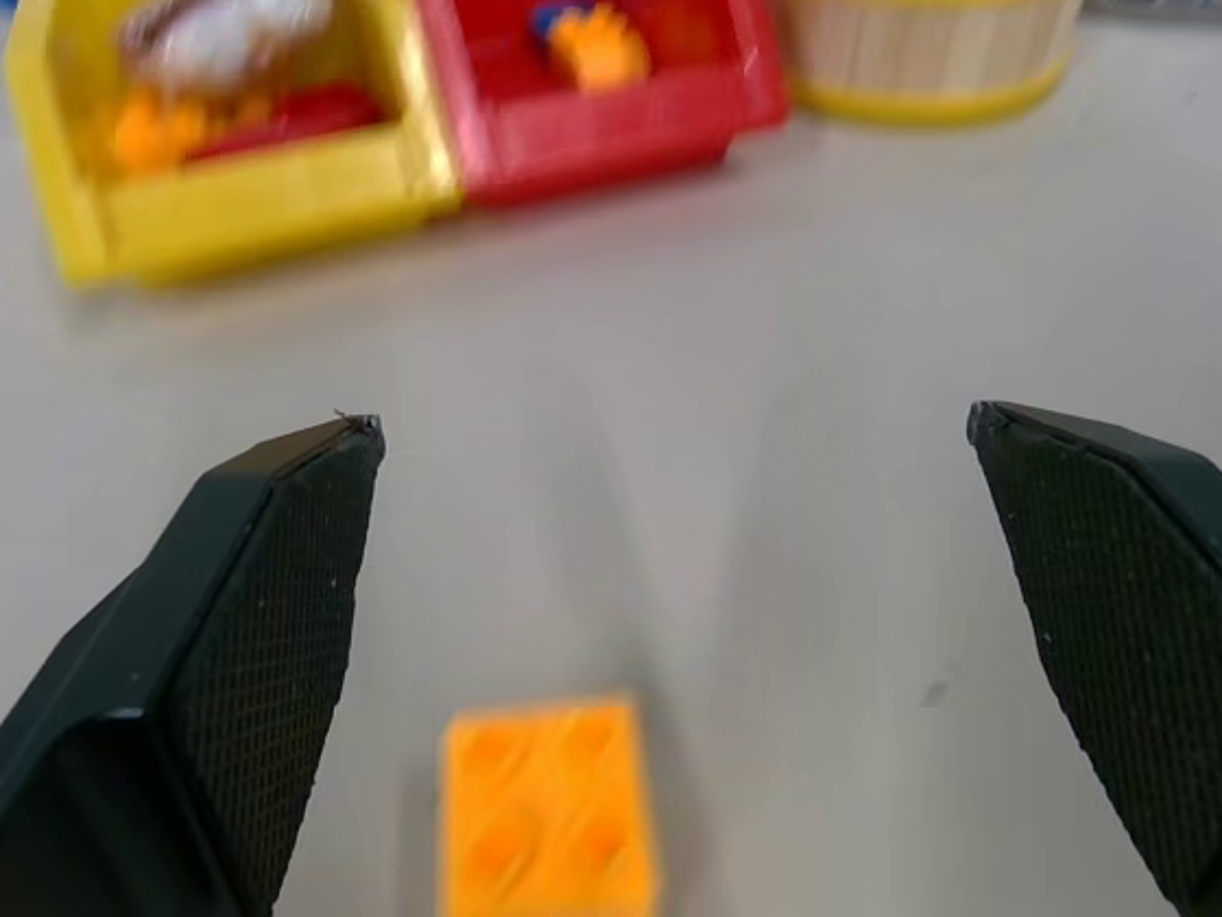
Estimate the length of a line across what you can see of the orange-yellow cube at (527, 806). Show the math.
Physical span: about 3.3 cm
Edges: (439, 806), (653, 806)
Apparent span = 653 - 439 = 214 px
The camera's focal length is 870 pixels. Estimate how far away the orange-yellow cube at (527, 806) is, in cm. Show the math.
Depth = focal length * physical span / apparent span = 870 * 3.3 / 214 = 13.4 cm
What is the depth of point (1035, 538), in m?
0.089
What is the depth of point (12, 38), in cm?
25.0
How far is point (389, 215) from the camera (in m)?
0.277
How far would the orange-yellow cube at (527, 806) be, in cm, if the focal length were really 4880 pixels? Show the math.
Depth = focal length * physical span / apparent span = 4880 * 3.3 / 214 = 75.3 cm
